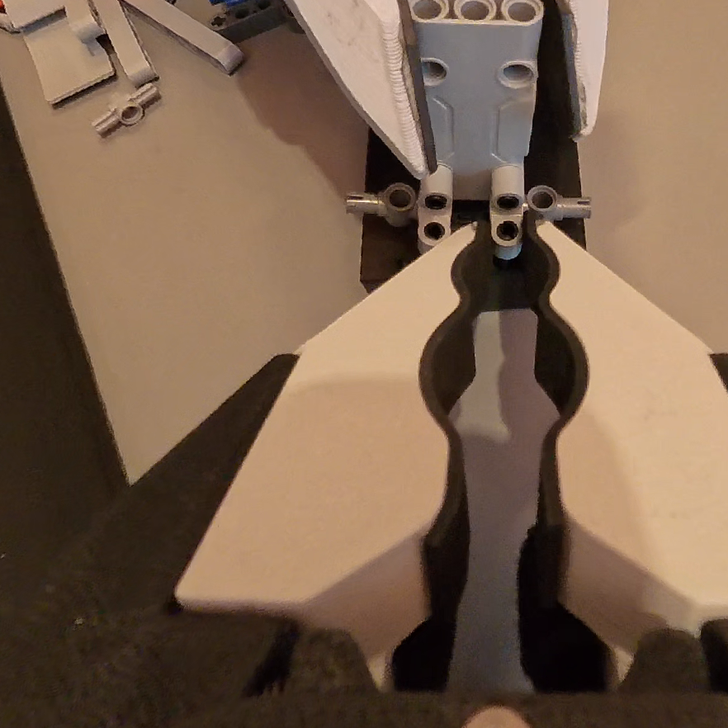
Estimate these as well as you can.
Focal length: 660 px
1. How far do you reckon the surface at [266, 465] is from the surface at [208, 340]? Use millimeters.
about 125 mm
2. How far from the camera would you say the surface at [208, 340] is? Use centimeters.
about 20.2 cm
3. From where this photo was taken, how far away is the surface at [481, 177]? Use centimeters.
about 13.8 cm
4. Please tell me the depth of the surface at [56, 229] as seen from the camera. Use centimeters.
about 22.8 cm
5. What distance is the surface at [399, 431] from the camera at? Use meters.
about 0.084 m
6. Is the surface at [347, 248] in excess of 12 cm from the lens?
yes
